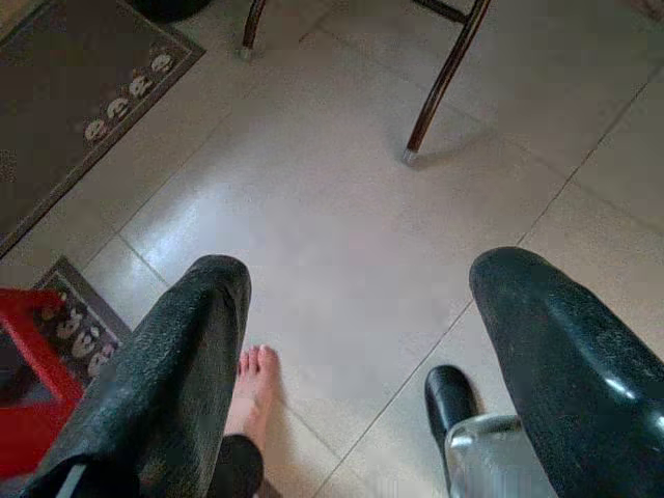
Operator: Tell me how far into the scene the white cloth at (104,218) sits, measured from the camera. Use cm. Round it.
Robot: Can't see any white cloth
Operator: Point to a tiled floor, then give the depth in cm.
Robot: (342,208), 69 centimeters
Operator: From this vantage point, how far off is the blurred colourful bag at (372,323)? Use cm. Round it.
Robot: Can't see any blurred colourful bag
